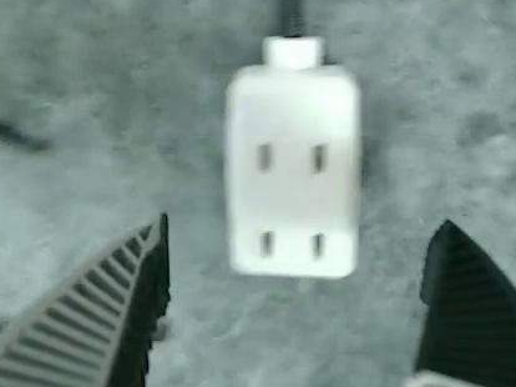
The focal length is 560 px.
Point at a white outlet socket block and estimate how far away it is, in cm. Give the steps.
Position in the image: (292, 172)
Opposite edges: (292, 38), (292, 276)
Apparent span = 276 - 38 = 238 px
Physical span: about 6.4 cm
Depth = focal length * physical span / apparent span = 560 * 6.4 / 238 = 15.1 cm
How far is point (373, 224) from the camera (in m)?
0.156
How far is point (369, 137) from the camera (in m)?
0.148
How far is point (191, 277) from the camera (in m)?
0.164
